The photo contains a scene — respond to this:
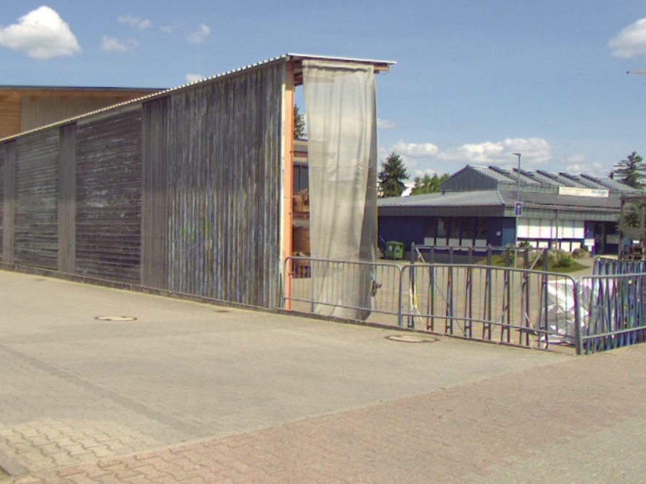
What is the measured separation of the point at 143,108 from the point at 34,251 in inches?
346

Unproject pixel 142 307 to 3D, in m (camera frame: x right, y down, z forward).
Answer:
(-3.70, 1.30, 14.66)

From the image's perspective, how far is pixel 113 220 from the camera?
786 inches

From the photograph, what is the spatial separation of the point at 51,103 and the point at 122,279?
17.4 m

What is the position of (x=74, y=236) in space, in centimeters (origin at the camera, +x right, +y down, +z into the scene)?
(-776, -16, 2192)

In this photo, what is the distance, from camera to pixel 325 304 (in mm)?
14505

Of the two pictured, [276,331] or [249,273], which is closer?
[276,331]

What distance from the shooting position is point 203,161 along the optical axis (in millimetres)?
16671

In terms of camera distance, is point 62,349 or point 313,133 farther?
point 313,133

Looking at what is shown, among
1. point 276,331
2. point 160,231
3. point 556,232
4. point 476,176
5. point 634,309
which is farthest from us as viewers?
point 476,176

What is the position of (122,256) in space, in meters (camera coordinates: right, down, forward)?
(-5.53, 0.39, 19.61)

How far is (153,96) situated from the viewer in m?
18.1

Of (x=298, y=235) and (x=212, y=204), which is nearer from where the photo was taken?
(x=298, y=235)

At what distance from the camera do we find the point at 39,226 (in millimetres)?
24039

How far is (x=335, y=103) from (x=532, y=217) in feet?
124

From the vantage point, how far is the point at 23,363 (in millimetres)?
7513

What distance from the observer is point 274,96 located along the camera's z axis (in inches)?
582

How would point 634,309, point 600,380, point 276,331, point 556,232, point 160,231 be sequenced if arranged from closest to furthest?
point 600,380, point 276,331, point 634,309, point 160,231, point 556,232

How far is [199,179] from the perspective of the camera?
1678 centimetres

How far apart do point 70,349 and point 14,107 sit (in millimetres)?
27162

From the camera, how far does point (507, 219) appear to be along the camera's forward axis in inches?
1943

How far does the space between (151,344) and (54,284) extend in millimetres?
11947

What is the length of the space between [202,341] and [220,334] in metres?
0.68
